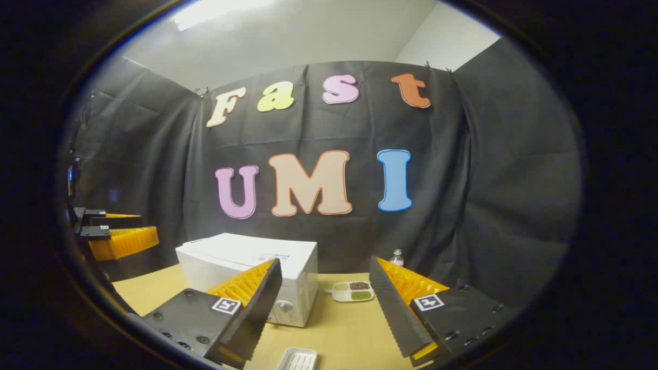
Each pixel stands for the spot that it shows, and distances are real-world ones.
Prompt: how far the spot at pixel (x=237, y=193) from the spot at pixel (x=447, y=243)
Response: 46.9 inches

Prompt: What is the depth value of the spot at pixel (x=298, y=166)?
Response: 31.6 inches

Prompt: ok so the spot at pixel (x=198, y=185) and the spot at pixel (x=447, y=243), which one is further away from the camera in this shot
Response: the spot at pixel (x=198, y=185)

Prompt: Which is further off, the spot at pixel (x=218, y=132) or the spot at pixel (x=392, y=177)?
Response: the spot at pixel (x=218, y=132)

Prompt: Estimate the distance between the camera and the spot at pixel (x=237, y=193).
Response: 33.1 inches

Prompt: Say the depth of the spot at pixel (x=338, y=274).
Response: 30.1 inches

